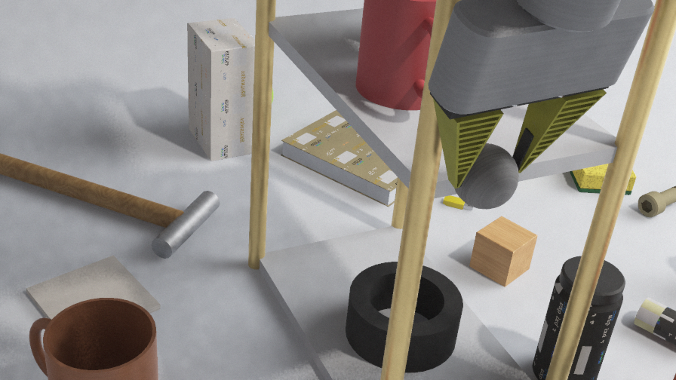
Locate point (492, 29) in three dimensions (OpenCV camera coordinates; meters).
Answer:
(0.078, -0.081, 0.446)

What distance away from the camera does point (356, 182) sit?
1.135 metres

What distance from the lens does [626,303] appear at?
99.2cm

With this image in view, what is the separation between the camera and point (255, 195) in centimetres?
93.6

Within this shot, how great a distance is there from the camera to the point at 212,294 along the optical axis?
3.111 ft

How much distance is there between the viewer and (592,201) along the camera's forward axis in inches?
45.88

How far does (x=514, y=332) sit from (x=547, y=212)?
0.812ft

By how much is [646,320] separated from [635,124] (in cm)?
35.2

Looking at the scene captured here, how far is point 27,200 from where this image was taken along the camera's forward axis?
106.6cm

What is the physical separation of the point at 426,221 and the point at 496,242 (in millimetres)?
385

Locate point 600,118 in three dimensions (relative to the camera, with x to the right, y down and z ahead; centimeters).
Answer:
(40.9, -11.1, 136.9)

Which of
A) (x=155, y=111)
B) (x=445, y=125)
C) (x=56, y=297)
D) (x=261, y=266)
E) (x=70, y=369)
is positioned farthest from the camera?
(x=155, y=111)

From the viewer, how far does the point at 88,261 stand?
38.51 inches

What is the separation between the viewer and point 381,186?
1.110 m

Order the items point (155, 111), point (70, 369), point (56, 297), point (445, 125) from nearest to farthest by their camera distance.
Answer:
1. point (445, 125)
2. point (70, 369)
3. point (56, 297)
4. point (155, 111)

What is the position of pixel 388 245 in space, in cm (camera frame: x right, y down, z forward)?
(5.9, 6.4, 102.4)

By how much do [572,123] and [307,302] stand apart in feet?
1.467

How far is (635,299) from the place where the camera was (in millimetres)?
999

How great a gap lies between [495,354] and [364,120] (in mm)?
329

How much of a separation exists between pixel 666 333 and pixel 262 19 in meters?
0.531

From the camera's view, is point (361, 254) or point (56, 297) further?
point (361, 254)

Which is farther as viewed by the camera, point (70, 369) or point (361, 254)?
point (361, 254)

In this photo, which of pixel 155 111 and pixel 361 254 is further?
pixel 155 111
